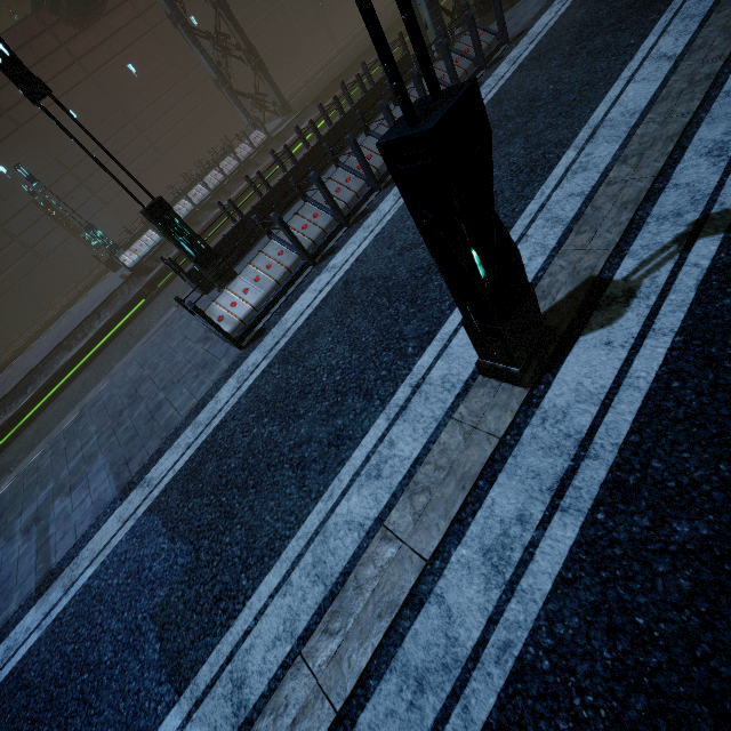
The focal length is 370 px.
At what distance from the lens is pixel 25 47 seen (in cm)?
2367

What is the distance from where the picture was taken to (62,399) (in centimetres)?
1521

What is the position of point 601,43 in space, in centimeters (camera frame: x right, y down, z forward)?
(457, -623, 708)

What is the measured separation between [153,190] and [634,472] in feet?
121

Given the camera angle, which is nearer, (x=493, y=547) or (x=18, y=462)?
(x=493, y=547)

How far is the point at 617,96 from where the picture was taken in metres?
5.74

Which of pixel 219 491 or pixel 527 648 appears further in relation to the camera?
pixel 219 491

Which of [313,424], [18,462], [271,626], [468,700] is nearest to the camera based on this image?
[468,700]

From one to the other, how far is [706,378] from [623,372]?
532 millimetres

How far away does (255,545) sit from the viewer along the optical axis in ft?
13.5

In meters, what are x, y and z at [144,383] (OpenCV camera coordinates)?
(-5.24, 0.42, 8.67)

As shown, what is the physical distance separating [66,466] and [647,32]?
1422cm

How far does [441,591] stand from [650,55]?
852 centimetres

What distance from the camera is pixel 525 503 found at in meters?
2.96

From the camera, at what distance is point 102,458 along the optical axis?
7.41 meters

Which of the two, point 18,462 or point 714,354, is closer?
point 714,354

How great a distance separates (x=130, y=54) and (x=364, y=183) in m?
31.9

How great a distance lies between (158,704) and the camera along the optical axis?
3557mm

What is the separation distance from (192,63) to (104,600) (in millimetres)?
38332

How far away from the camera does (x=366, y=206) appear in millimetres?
8125

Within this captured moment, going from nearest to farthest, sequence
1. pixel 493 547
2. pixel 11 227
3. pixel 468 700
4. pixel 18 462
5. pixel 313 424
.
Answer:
pixel 468 700 < pixel 493 547 < pixel 313 424 < pixel 18 462 < pixel 11 227

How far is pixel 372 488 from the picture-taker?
12.4 ft

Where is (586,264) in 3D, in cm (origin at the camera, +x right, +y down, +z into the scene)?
(245, -112, 406)
